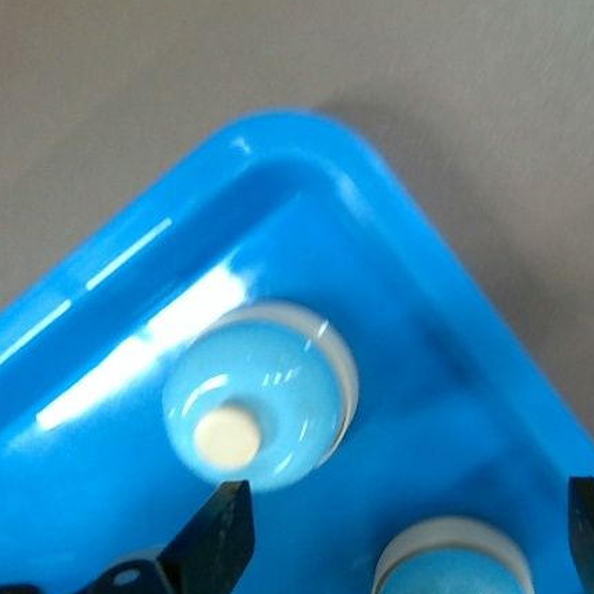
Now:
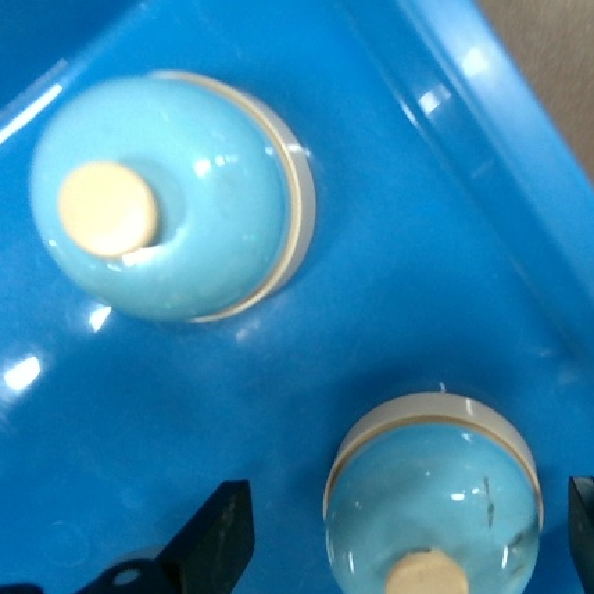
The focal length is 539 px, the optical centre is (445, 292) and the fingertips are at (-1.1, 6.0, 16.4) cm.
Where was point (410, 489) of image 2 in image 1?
out of view
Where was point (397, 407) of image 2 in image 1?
[425, 532]
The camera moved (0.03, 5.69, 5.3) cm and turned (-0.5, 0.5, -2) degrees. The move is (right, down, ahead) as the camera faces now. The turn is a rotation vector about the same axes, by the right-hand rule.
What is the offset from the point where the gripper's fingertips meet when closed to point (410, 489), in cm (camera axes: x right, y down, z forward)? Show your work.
Same point in image 1: out of view, so can't triangulate
Estimated depth ≈ 13.2 cm
Right of the camera = (x - centre x) * depth / focal length = (410 - 445) * 13.2 / 539 = -0.9 cm
Down from the camera = (y - centre y) * depth / focal length = (489 - 292) * 13.2 / 539 = 4.8 cm
From the fingertips = (right, down, depth) - fingertips = (-0.9, 4.8, 13.2) - (-1.1, 6.0, 16.4) = (0.2, -1.2, -3.2) cm
Would closing now pinch that exact spot? maybe
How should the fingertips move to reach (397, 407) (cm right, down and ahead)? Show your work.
Same point in image 1: (425, 532)
Lens distortion: small
Without the rotation = (425, 532) rotated by (0.5, -0.5, 2) degrees = (412, 526)
Parallax in y = 526 - 407 = 119 px
Pixels from centre = 526 - 292 = 234 px
Depth = (focal length * move down - pixels from centre * move ahead) / parallax = (539 * 5.69 - 234 * 5.3) / 119 = (3066.91 - 1240.2) / 119 = 1826.71 / 119 = 15.4 cm
Right of the camera = (x - centre x) * depth / focal length = (397 - 445) * 15.4 / 539 = -1.4 cm
Down from the camera = (y - centre y) * depth / focal length = (407 - 292) * 15.4 / 539 = 3.3 cm
From the fingertips = (right, down, depth) - fingertips = (-1.4, 3.3, 15.4) - (-1.1, 6.0, 16.4) = (-0.3, -2.7, -1.0) cm
Would closing now pinch that exact spot? no
